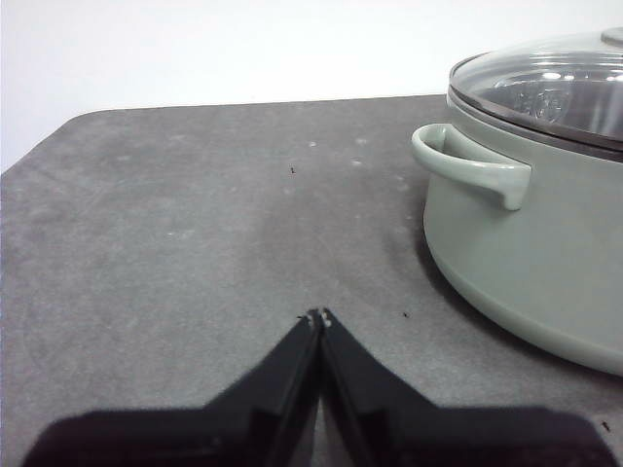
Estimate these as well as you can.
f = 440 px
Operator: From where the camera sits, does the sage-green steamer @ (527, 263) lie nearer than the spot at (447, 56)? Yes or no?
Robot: yes
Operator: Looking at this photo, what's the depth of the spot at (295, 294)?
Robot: 12.8 inches
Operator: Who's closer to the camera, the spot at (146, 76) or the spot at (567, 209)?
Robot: the spot at (567, 209)
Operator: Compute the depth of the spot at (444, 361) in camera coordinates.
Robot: 10.6 inches
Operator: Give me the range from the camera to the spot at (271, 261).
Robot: 14.2 inches
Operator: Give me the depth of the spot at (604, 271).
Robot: 8.3 inches
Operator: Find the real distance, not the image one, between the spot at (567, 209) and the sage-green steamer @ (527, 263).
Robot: 1.6 inches
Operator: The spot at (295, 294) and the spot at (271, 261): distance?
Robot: 1.9 inches
